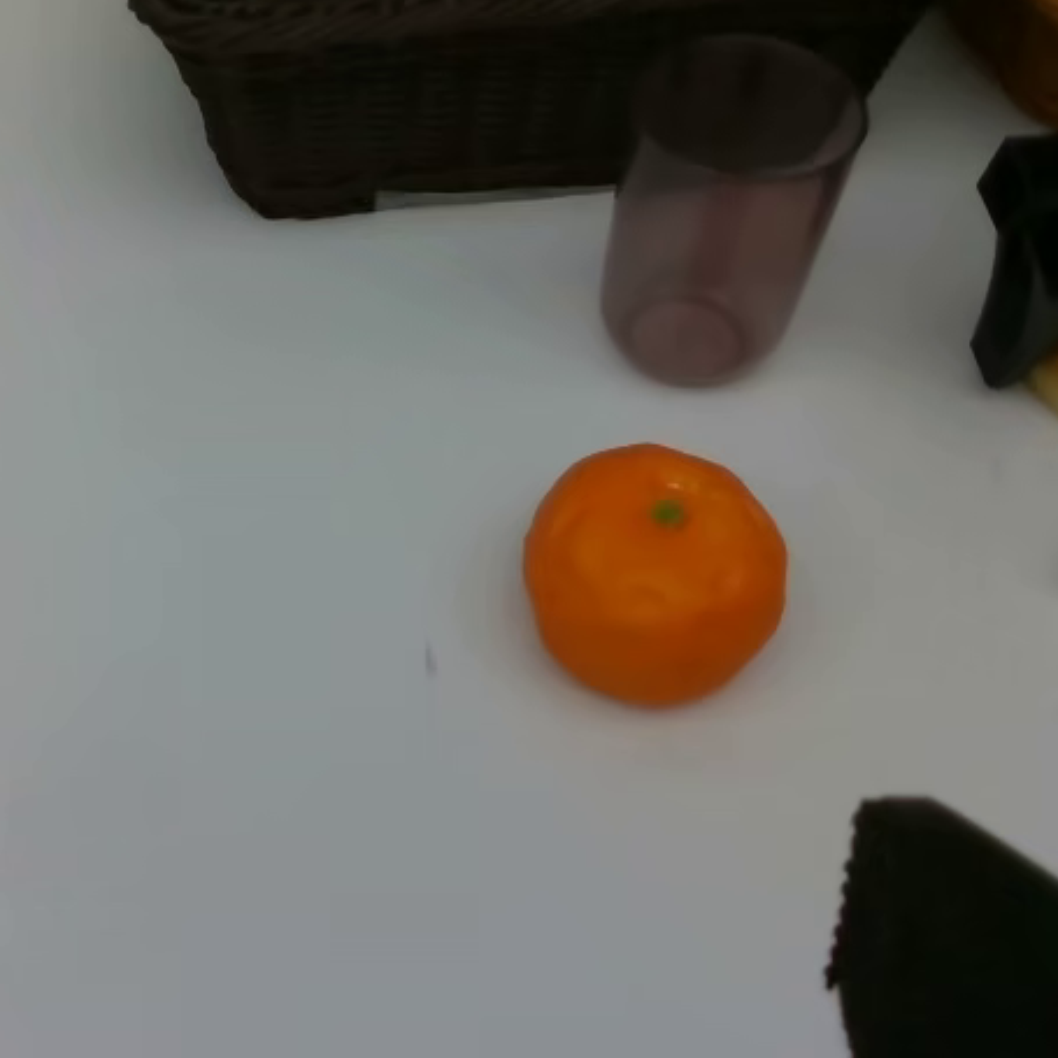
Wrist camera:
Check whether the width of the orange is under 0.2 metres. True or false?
True
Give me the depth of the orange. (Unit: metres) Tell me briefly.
I'd say 0.392 metres.
